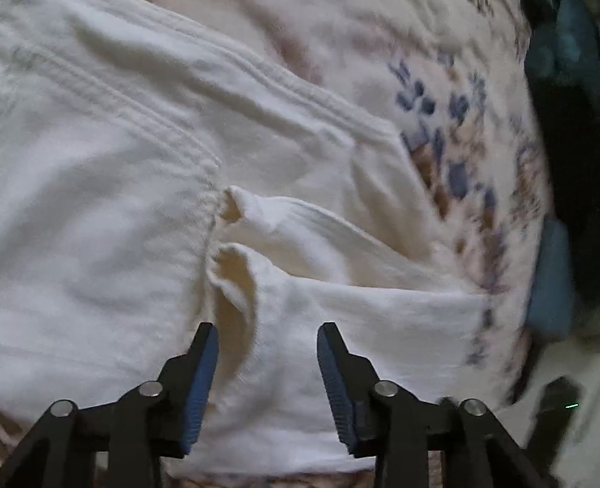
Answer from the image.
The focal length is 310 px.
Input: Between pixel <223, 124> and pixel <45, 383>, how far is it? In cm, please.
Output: 17.8 cm
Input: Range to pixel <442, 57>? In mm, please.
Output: 280 mm
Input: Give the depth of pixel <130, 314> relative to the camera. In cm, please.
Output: 14.3 cm
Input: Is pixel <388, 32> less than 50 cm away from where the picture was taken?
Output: yes
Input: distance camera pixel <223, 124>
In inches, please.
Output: 6.5 in
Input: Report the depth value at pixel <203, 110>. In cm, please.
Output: 15.7 cm
